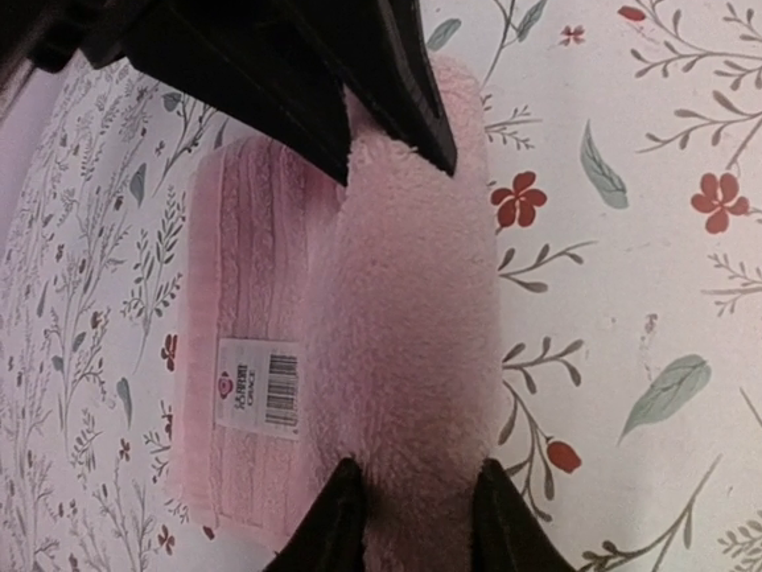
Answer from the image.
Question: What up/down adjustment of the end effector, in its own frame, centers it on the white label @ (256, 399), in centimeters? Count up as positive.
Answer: -2.8

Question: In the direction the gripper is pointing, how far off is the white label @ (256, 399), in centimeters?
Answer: 5.1

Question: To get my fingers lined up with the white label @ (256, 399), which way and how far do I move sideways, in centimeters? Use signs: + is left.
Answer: 6.0

